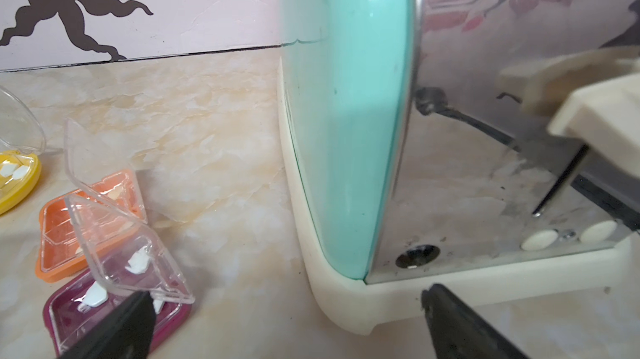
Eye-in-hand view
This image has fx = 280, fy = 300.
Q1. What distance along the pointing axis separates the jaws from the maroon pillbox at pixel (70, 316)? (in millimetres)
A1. ~45 millimetres

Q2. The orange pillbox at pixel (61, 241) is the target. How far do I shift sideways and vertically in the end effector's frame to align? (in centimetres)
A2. left by 16.8 centimetres; down by 6.1 centimetres

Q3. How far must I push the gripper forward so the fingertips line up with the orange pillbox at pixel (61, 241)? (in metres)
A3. ~0.090 metres

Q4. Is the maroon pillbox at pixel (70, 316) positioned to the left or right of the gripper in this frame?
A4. left

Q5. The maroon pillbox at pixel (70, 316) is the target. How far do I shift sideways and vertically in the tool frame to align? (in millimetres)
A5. left by 132 millimetres; down by 72 millimetres

